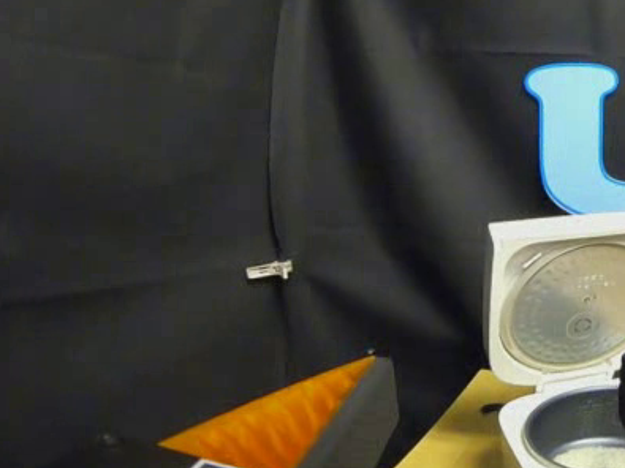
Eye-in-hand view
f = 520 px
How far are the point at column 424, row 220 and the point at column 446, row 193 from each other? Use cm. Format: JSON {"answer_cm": 7.3}
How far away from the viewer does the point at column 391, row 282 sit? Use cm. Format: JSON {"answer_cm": 99.6}
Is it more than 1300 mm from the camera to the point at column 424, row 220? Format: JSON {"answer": false}
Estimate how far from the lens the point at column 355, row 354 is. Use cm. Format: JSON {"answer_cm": 107.4}
